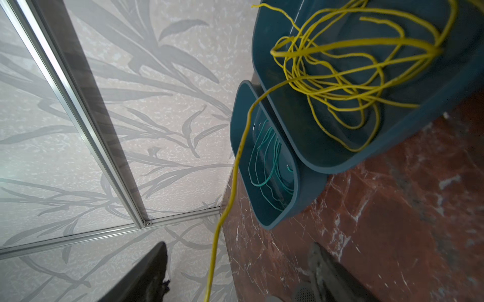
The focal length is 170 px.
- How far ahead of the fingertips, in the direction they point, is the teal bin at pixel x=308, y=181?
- Roughly 10.9 centimetres
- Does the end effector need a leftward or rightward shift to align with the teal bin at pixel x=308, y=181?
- Right
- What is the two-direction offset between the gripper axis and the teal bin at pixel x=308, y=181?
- Right 9.2 centimetres, down 3.7 centimetres
